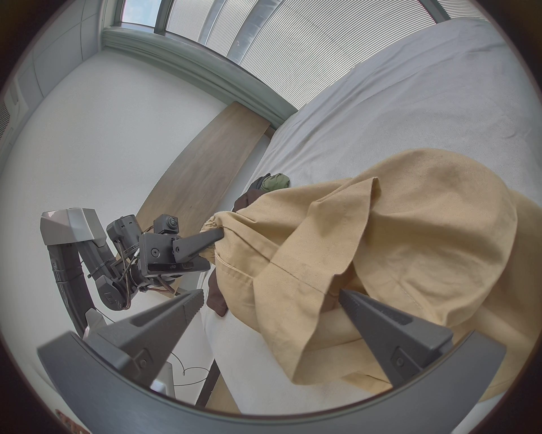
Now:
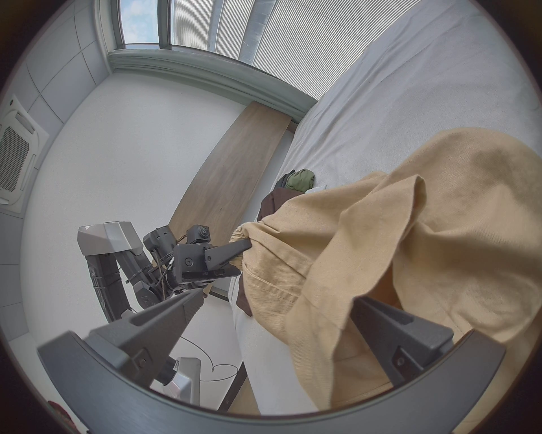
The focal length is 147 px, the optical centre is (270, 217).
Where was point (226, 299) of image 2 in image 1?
hidden
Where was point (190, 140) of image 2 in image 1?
[166, 132]
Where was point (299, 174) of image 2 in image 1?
[275, 178]
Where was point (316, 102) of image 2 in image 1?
[296, 111]
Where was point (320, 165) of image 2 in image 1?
[295, 172]
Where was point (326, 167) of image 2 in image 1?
[301, 174]
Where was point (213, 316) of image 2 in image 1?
hidden
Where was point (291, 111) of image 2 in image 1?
[270, 116]
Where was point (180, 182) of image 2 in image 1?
[151, 174]
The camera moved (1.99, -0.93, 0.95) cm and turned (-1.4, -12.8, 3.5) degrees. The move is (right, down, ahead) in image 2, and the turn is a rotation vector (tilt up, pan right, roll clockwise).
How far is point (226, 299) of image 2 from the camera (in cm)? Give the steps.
Match in image 1: hidden, so can't triangulate
Estimated depth ≈ 78.5 cm
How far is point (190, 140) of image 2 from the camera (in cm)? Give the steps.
Match in image 1: (166, 132)
Lens distortion: too large to triangulate
Estimated depth ≈ 94.0 cm
